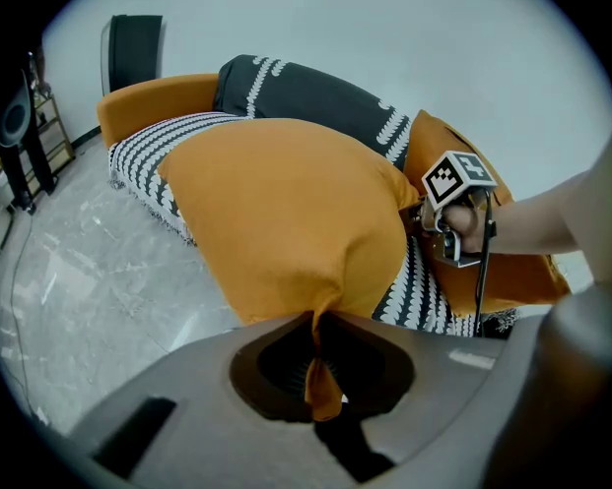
[request] distance from camera to the point at (314, 108)?
[reply] Approximately 480 millimeters.
[request] Which object lies further away from the lens, the point at (432, 275) or the point at (427, 218)?
[reply] The point at (432, 275).
[request] How far does the camera sit from the point at (413, 271)?
[reply] Approximately 334 millimeters.
[request] How far does the camera sit from the point at (388, 302)?
[reply] Approximately 280 millimeters.
[request] Report the point-to-point distance between the point at (413, 271) and the point at (314, 108).
[reply] Approximately 690 millimeters.
[request] which of the point at (433, 213) and the point at (206, 127) does the camera see from farther away
[reply] The point at (206, 127).
[request] how far is the point at (388, 302) from the point at (427, 218) in real life
[reply] Approximately 185 millimeters.
